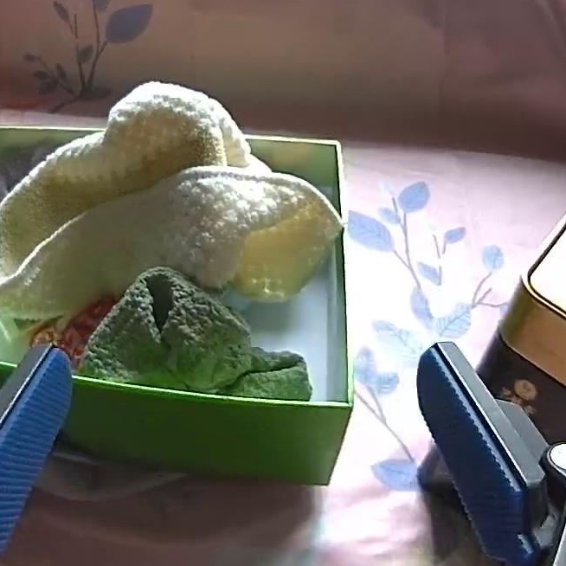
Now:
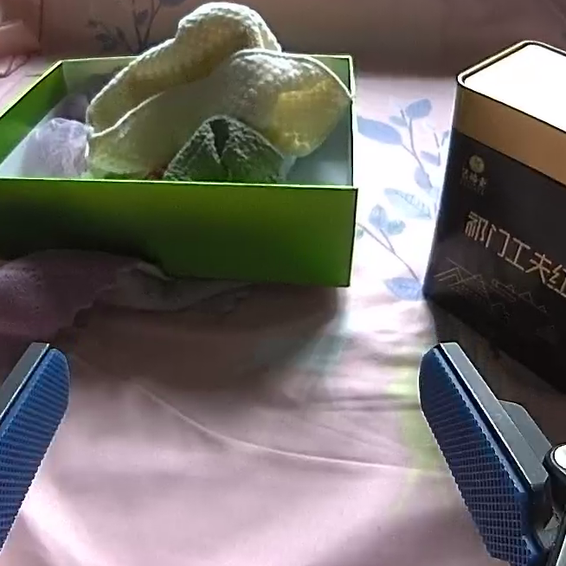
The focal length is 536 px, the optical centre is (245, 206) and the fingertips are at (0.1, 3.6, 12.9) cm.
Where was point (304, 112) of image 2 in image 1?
[278, 252]
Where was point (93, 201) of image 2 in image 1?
out of view
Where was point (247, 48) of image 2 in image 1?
[203, 163]
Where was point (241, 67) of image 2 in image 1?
[193, 195]
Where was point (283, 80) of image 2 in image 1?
[251, 219]
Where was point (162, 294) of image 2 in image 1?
[91, 485]
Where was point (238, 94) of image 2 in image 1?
[187, 238]
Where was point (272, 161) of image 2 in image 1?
[232, 338]
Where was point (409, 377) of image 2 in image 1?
out of view
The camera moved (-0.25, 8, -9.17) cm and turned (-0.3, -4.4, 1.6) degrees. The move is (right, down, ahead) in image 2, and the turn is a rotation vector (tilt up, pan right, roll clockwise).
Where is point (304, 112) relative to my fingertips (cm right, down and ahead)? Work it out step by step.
Same point in image 1: (278, 252)
Lens distortion: small
Without the rotation = (278, 252) rotated by (0.3, 4.4, -1.6) degrees = (321, 248)
Parallax in y = 248 - 112 = 136 px
Pixels from centre = 248 - 206 = 42 px
Depth = (focal length * move down - pixels from centre * move ahead) / parallax = (536 * 8 - 42 * (-9.17)) / 136 = (4288 - (-385.14)) / 136 = 4673.14 / 136 = 34.4 cm
Right of the camera = (x - centre x) * depth / focal length = (304 - 245) * 34.4 / 536 = 3.8 cm
Down from the camera = (y - centre y) * depth / focal length = (112 - 206) * 34.4 / 536 = -6.0 cm
Offset = (right, down, depth) - fingertips = (3.8, -6.0, 34.4) - (0.1, 3.6, 12.9) = (3.7, -9.6, 21.5) cm
Between the fingers? no
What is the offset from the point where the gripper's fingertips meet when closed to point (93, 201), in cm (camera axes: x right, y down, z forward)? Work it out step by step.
Same point in image 1: out of view, so can't triangulate
Depth by eye ~ 30.2 cm
Right of the camera ~ -8.8 cm
Down from the camera ~ -0.3 cm
Offset = (right, down, depth) - fingertips = (-8.8, -0.3, 30.2) - (0.1, 3.6, 12.9) = (-8.9, -3.9, 17.3) cm
Between the fingers? no
